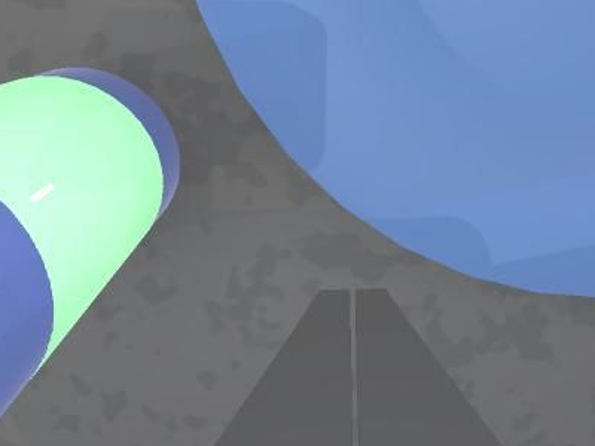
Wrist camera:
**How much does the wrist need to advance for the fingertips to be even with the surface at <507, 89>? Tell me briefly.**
Approximately 0.052 meters.

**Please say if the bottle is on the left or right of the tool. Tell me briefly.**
From what I can see, left.

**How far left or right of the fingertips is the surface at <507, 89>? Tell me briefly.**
0.040 meters right or so.

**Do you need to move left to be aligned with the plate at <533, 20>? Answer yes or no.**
No.

